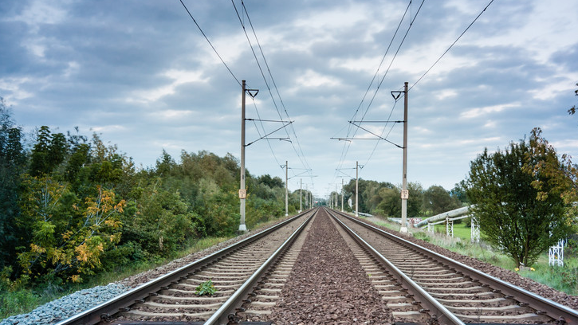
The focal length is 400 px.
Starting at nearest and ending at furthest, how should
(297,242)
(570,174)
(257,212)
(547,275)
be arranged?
(570,174) < (547,275) < (297,242) < (257,212)

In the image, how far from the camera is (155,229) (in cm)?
1476

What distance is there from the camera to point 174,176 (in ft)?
105

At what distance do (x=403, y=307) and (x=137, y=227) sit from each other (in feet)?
35.8

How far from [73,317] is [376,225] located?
2580 centimetres

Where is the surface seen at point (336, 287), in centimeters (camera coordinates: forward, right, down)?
(709, 88, 231)

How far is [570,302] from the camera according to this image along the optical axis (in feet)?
18.5

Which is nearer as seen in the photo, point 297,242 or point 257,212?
point 297,242

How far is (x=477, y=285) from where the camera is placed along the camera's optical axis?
22.5ft

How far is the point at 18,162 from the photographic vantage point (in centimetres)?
1034

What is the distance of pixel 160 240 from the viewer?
47.5ft

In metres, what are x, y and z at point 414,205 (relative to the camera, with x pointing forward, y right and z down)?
(72.96, 23.79, 8.22)

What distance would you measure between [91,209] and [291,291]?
6775mm

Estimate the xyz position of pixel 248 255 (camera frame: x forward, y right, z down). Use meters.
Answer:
(11.47, -1.15, 2.74)

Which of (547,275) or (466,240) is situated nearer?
(547,275)

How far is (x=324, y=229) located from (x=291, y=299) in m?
18.1

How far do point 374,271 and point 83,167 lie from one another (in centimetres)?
907

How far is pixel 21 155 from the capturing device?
10.6 m

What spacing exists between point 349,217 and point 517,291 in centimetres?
3874

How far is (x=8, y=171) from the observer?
950 cm

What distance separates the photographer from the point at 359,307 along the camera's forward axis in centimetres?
567

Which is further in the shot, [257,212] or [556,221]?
[257,212]

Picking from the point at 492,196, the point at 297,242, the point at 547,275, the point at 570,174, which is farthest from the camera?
the point at 297,242
